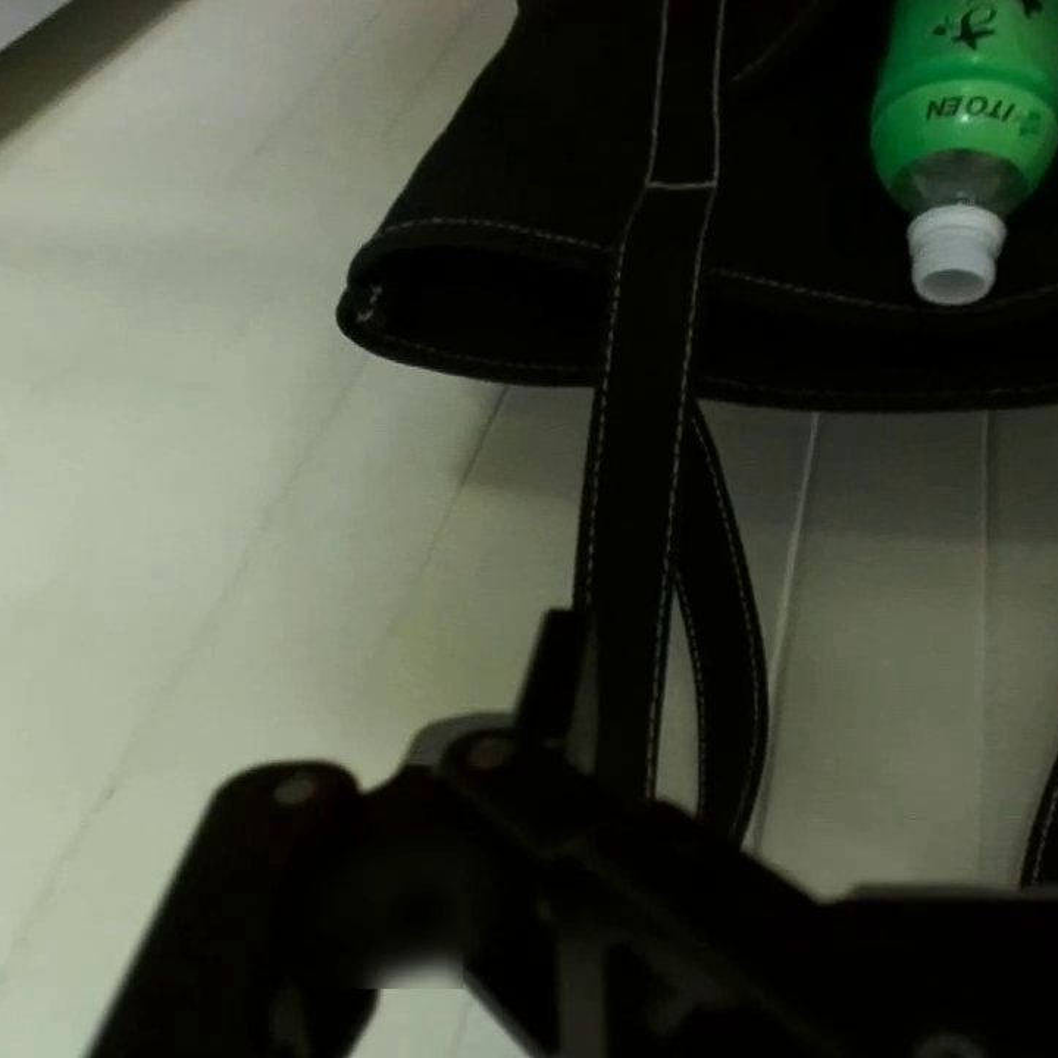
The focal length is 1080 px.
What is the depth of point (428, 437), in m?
0.542
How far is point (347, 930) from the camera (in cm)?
10.9
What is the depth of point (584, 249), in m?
0.381
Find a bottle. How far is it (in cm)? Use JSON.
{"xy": [972, 83], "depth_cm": 34.7}
